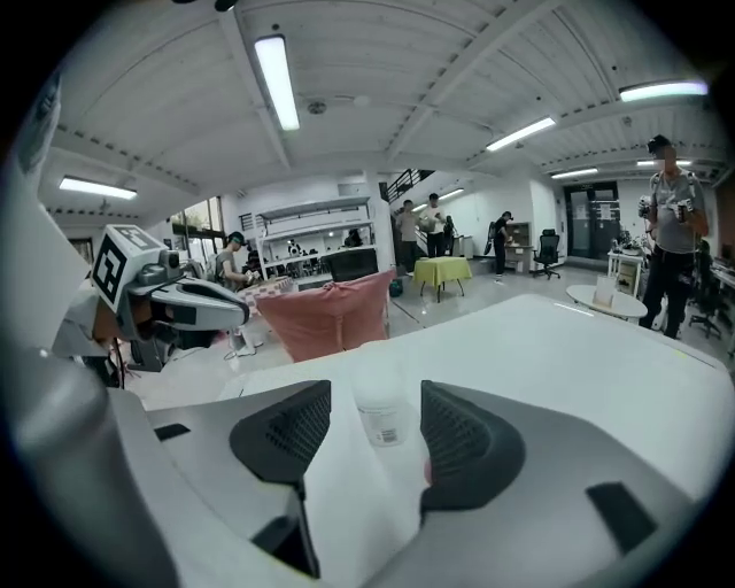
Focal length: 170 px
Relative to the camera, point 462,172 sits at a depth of 12.2 feet.
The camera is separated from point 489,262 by 14.5 feet.
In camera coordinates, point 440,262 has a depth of 8.8 feet.
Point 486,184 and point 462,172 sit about 4.3 feet from each other.
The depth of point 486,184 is 14.1 feet.
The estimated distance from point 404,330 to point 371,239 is 7.3 feet.
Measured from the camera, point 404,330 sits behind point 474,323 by 6.1 feet.
